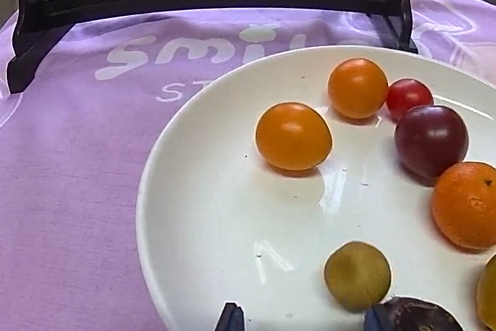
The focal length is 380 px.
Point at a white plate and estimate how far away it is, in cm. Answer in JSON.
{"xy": [226, 229], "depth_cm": 17.8}
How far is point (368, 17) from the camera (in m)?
0.330
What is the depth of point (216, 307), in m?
0.147
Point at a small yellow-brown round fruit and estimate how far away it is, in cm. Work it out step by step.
Location: (358, 271)
Edge pixels: (332, 293), (385, 258)
Size in the image = sqrt((385 - 332)^2 + (293 - 258)^2) = 64 px
Actual size: about 2.5 cm
Depth = focal length * actual size / size in the image = 380 * 2.5 / 64 = 14.8 cm
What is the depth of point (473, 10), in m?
0.376
